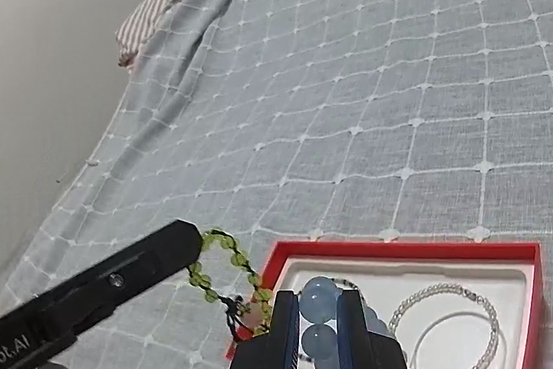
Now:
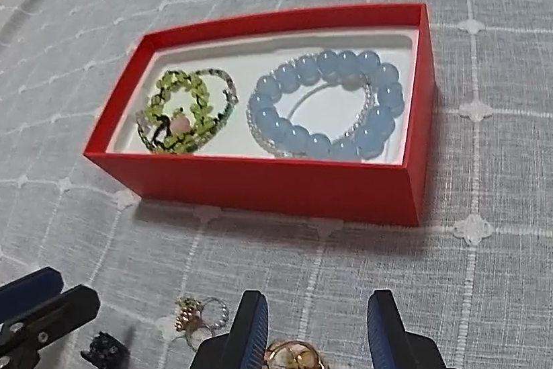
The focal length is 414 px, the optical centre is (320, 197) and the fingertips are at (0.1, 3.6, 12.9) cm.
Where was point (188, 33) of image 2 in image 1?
[321, 248]
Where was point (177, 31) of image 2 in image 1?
[310, 244]
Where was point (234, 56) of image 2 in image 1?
[365, 275]
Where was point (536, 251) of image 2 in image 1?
out of view
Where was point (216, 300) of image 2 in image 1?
out of view
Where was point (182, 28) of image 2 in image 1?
[315, 241]
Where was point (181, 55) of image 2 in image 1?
[315, 265]
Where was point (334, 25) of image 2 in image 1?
[457, 258]
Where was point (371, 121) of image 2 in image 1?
[489, 358]
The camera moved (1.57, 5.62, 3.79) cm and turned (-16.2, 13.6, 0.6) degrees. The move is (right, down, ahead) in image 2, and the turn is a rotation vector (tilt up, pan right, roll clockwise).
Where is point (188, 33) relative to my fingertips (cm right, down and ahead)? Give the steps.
Match in image 1: (321, 248)
Lens distortion: too large to triangulate
Estimated depth: about 23.1 cm
Right of the camera: about -8.1 cm
Down from the camera: about -10.0 cm
From the fingertips = (right, down, depth) - fingertips = (-8.1, -10.0, 23.1) - (0.1, 3.6, 12.9) = (-8.2, -13.6, 10.2) cm
Is that point where the fingertips would close? no
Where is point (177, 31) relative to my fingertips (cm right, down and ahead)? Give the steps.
Match in image 1: (310, 244)
Lens distortion: too large to triangulate
Estimated depth: about 23.0 cm
Right of the camera: about -8.8 cm
Down from the camera: about -10.2 cm
From the fingertips = (right, down, depth) - fingertips = (-8.8, -10.2, 23.0) - (0.1, 3.6, 12.9) = (-8.9, -13.8, 10.1) cm
Is that point where the fingertips would close? no
